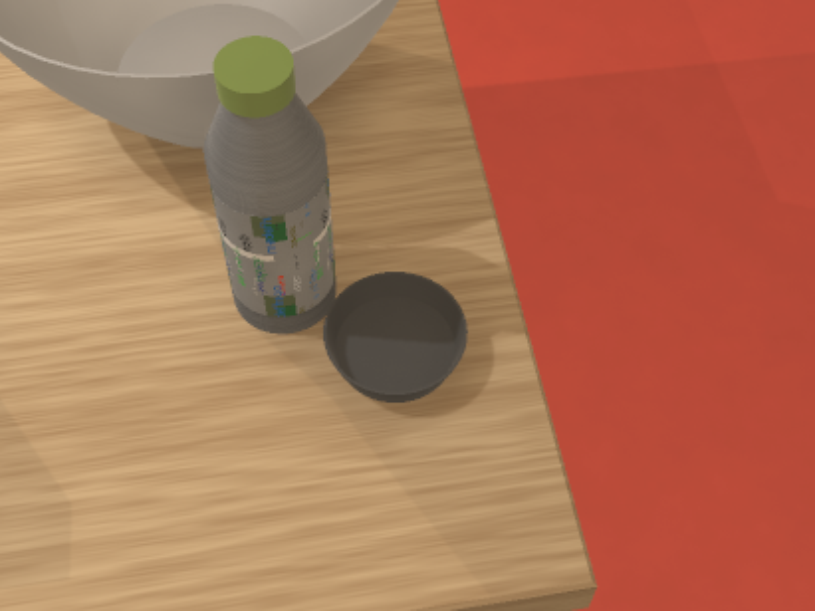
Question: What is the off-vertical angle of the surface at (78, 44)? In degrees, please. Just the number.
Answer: 34

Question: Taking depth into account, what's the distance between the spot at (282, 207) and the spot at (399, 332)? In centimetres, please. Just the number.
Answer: 10

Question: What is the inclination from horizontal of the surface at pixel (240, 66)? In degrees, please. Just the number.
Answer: 0

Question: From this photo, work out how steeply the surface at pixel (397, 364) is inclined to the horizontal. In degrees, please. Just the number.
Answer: 0

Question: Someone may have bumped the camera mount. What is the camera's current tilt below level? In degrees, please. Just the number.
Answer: 57

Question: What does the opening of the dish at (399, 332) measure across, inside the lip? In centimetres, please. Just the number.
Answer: 6

